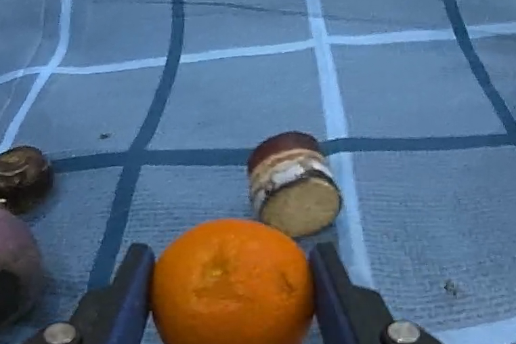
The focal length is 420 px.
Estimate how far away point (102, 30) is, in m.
0.322
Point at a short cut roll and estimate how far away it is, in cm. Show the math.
Location: (296, 191)
Opposite edges: (251, 205), (329, 169)
Apparent size = sqrt((329 - 251)^2 + (205 - 169)^2) = 86 px
Real size ≈ 3.3 cm
Depth = focal length * real size / apparent size = 420 * 3.3 / 86 = 16.1 cm
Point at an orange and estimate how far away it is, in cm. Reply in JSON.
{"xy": [235, 296], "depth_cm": 9.6}
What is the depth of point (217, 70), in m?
0.273
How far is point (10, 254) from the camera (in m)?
0.137
